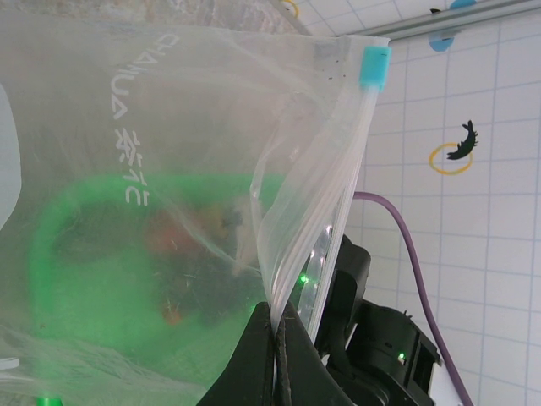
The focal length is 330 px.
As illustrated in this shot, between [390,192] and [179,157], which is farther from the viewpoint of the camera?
[390,192]

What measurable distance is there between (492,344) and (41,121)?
0.803 metres

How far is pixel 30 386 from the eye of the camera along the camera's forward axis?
0.810ft

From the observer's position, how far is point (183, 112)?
33.2cm

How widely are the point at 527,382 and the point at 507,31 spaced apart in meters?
0.670

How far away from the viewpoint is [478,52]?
67.1 centimetres

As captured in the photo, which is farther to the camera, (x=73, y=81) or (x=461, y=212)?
(x=461, y=212)

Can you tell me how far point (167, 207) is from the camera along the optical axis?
30.7cm

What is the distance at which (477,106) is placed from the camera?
26.33 inches

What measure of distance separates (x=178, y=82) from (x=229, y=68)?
5.3 centimetres

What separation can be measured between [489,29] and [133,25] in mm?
680

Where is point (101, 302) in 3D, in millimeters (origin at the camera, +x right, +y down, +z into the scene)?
(-138, 80, 269)

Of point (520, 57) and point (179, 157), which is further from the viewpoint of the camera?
point (520, 57)

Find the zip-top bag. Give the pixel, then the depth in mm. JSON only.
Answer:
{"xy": [128, 169], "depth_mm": 310}

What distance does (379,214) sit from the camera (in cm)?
76.1

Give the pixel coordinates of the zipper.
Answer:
(338, 169)

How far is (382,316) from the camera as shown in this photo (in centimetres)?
29.7

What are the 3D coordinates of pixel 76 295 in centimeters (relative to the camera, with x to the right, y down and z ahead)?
(-15.7, 7.4, 26.6)

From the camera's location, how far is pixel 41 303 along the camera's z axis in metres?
0.259
